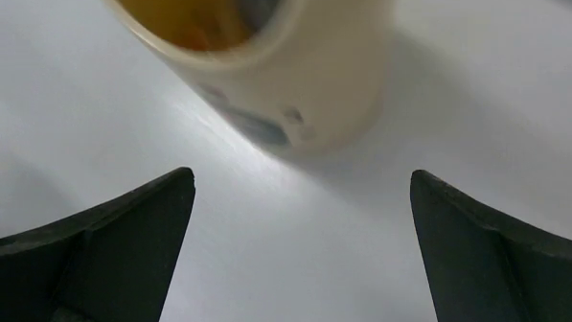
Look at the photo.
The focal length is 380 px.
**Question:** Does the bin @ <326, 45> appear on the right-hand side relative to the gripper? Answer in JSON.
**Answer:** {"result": true}

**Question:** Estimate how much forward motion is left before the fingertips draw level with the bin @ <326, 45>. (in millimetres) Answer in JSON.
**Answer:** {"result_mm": 82}

